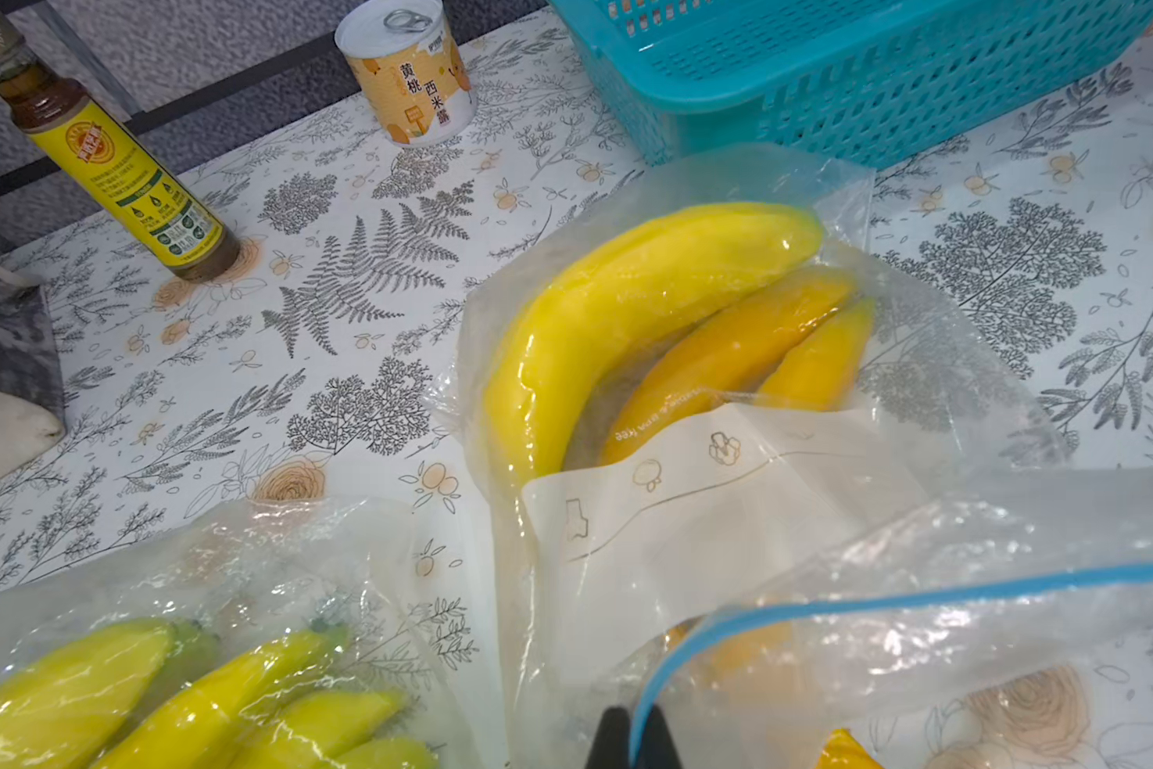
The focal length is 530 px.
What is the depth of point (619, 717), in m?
0.084
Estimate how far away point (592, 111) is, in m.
0.377
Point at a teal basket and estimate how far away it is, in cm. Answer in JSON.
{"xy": [847, 61], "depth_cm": 21.5}
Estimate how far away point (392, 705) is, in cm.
20.2
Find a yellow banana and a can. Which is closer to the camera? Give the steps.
Yellow banana: pixel (738, 345), depth ≈ 19.9 cm
Can: pixel (394, 38), depth ≈ 34.1 cm
Depths: 19.9 < 34.1
Closer: yellow banana
